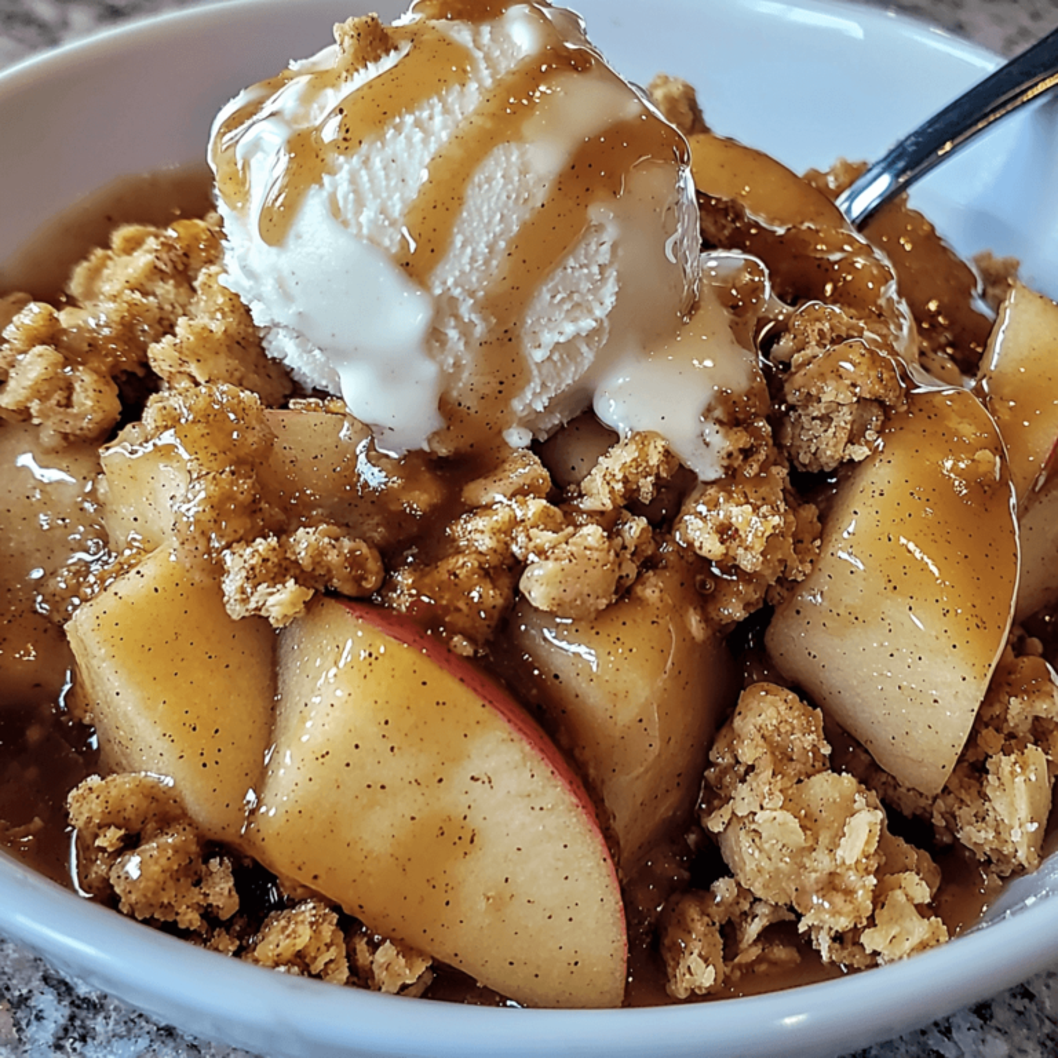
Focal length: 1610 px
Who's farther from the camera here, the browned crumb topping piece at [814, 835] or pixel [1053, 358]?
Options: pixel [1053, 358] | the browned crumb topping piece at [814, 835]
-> pixel [1053, 358]
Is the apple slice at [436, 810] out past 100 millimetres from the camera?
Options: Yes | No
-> Yes
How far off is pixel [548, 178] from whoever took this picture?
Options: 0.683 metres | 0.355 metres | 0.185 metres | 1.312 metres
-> 0.185 metres
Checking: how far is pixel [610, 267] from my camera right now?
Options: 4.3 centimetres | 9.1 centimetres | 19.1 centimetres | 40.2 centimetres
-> 19.1 centimetres
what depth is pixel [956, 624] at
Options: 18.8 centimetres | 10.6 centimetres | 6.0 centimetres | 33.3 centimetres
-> 18.8 centimetres
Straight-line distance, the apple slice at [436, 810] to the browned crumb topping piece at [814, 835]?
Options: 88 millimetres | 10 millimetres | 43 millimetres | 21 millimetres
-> 43 millimetres
